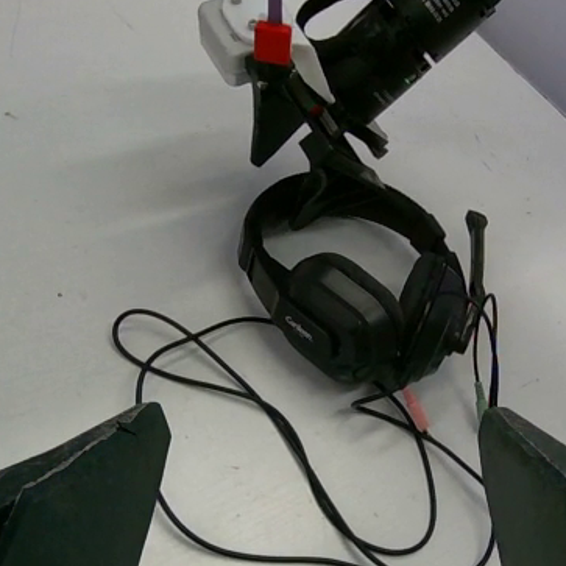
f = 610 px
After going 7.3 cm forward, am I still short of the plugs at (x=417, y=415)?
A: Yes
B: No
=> A
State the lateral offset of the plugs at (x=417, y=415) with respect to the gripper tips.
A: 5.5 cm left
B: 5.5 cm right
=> B
